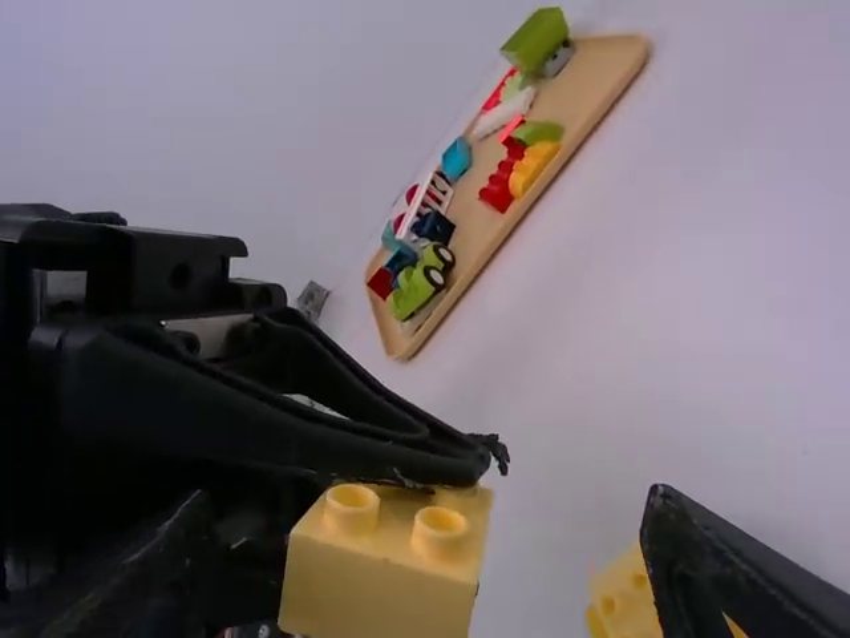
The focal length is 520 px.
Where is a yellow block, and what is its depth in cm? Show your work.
Location: (379, 585)
Edge pixels: (287, 558), (481, 564)
Size in pixels = √((481 - 287)² + (564 - 558)²) = 194 px
Real size ≈ 3.3 cm
Depth = focal length · real size / size in pixels = 520 · 3.3 / 194 = 8.8 cm
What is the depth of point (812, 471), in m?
0.20
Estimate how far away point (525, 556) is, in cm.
29.3
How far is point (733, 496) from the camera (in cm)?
22.0
